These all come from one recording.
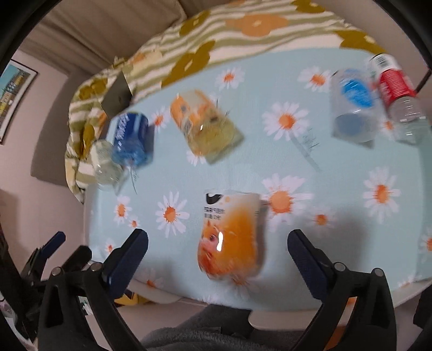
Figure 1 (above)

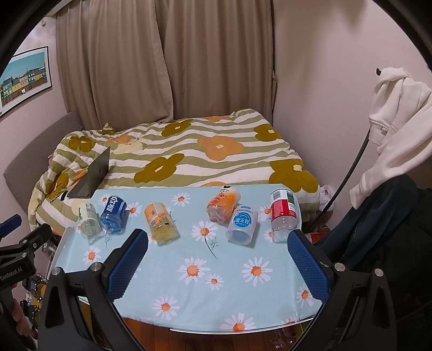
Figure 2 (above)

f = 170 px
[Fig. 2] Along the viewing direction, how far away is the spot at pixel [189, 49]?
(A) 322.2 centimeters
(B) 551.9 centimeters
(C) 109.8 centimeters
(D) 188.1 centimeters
(C) 109.8 centimeters
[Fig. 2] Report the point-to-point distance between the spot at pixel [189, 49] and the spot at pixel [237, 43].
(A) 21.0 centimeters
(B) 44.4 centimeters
(B) 44.4 centimeters
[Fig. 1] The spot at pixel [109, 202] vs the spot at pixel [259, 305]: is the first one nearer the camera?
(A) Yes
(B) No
(B) No
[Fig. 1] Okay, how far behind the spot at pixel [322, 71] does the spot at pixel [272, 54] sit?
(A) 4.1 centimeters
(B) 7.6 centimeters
(A) 4.1 centimeters
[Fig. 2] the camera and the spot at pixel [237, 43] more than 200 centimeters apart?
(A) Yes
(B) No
(B) No
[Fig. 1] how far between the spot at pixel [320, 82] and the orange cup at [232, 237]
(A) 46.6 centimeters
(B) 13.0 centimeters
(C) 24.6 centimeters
(C) 24.6 centimeters
